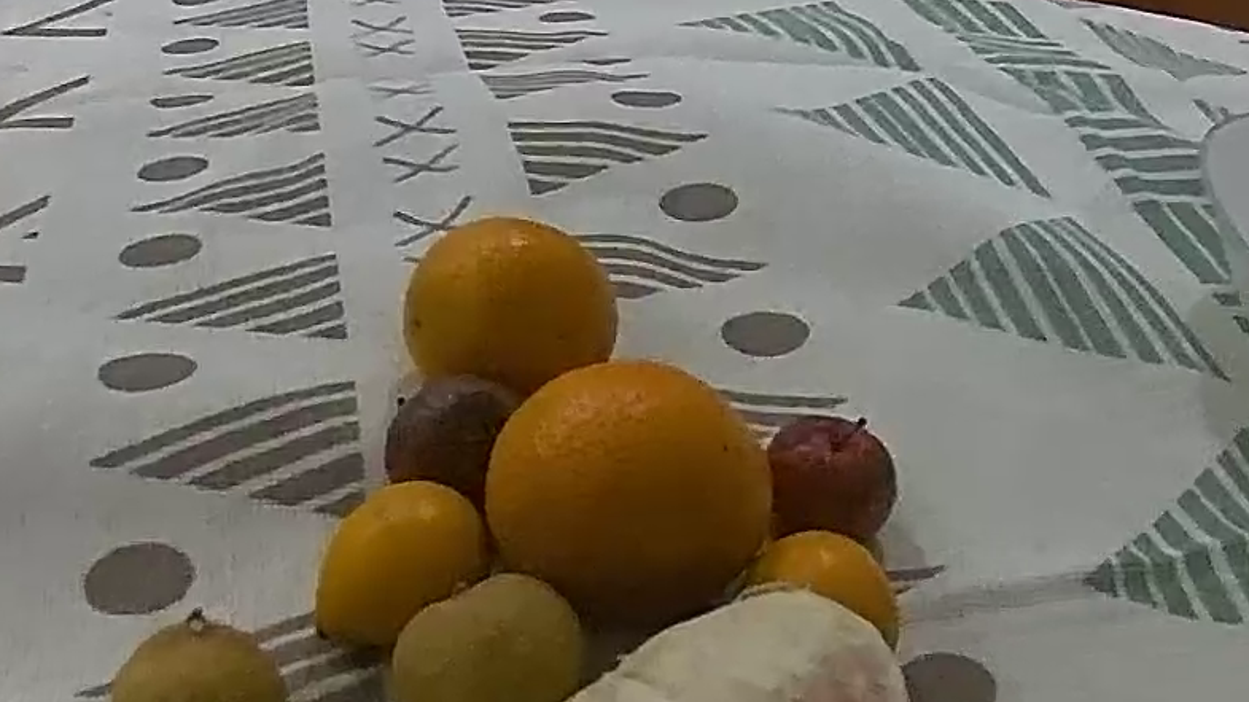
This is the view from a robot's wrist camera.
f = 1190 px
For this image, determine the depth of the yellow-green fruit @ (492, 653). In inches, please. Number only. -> 6.2
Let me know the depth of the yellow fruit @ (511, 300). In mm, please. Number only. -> 197
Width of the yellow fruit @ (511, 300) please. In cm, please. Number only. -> 3.7
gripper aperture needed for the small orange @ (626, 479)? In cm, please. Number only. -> 4.0
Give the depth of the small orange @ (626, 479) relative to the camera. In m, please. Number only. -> 0.166
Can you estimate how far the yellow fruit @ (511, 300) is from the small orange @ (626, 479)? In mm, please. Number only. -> 48
